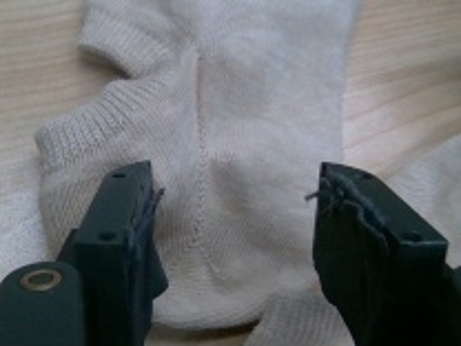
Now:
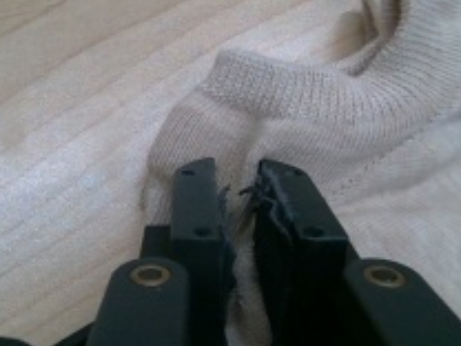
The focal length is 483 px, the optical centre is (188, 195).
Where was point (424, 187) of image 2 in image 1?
out of view
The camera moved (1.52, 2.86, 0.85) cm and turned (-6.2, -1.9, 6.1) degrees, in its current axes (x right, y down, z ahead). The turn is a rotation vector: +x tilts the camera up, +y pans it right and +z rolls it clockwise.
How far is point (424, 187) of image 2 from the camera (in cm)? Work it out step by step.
In image 1: out of view, so can't triangulate
Depth: about 10.5 cm
